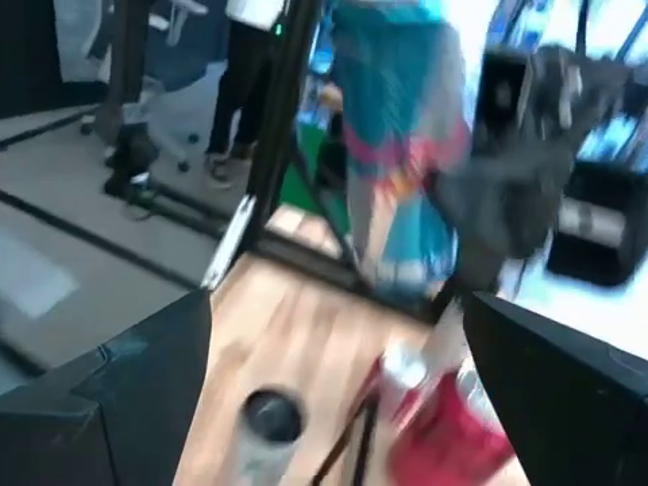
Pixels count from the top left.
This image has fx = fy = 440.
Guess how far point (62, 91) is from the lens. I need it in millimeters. The depth is 2390 mm.
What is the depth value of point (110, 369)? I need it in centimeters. Close to 6.5 cm.
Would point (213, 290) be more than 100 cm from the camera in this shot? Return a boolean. false
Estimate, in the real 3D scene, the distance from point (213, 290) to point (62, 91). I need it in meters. Around 2.367 m, point to point.
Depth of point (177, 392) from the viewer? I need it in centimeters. Roughly 8.2 cm from the viewpoint.
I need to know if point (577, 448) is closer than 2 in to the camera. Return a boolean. false
